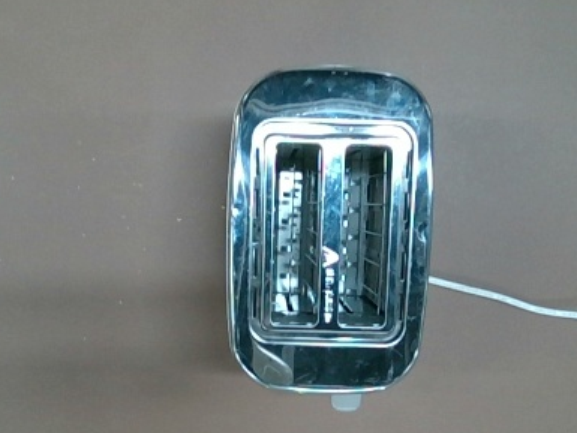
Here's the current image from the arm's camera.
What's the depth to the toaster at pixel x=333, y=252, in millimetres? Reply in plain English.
About 443 mm.
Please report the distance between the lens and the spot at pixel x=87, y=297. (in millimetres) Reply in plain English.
The depth is 620 mm.
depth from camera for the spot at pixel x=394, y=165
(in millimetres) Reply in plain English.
About 443 mm from the camera.
